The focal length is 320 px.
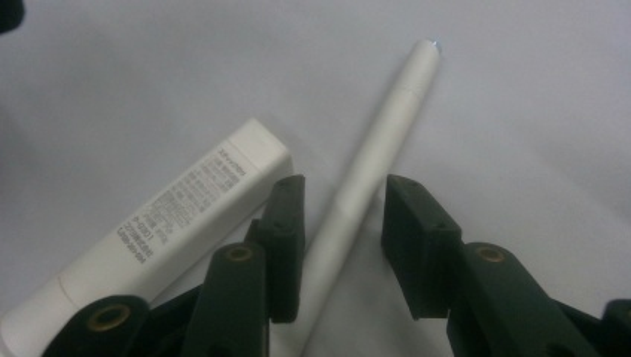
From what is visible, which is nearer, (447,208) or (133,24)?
(447,208)

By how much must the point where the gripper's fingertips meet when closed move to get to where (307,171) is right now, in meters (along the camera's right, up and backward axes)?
(-0.012, 0.011, -0.006)

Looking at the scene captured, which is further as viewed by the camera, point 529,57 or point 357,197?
point 529,57

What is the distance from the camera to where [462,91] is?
5.08 inches

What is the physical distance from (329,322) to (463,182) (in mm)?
67

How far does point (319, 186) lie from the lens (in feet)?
0.38

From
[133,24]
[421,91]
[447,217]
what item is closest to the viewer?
[447,217]

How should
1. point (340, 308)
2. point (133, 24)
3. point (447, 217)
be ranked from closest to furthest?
1. point (447, 217)
2. point (340, 308)
3. point (133, 24)

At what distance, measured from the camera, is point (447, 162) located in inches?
4.65

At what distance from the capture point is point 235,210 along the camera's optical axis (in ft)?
0.33

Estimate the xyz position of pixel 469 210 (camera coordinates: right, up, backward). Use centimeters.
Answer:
(5.4, -1.1, -11.2)

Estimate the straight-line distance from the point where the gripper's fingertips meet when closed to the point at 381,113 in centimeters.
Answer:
3.6

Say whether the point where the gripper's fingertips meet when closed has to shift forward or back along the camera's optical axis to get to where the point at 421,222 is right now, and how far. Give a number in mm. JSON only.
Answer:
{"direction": "back", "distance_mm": 41}

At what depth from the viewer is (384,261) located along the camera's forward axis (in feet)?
0.35

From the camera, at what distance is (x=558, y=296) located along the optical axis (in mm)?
101

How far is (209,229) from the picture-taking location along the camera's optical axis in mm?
96

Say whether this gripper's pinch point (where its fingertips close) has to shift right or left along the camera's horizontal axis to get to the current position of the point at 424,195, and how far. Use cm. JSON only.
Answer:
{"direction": "right", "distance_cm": 1.9}

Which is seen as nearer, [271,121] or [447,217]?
[447,217]

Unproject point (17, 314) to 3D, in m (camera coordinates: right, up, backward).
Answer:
(-0.074, -0.034, -0.080)

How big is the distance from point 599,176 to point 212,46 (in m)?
0.16

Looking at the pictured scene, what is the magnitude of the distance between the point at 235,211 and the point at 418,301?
0.192 ft

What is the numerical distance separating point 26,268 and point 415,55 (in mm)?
158

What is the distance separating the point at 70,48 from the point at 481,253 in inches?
6.86

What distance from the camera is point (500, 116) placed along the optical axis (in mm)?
125

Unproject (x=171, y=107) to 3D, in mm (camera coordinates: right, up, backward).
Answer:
(-57, 29, -129)

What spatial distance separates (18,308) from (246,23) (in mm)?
128

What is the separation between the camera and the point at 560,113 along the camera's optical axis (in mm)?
125
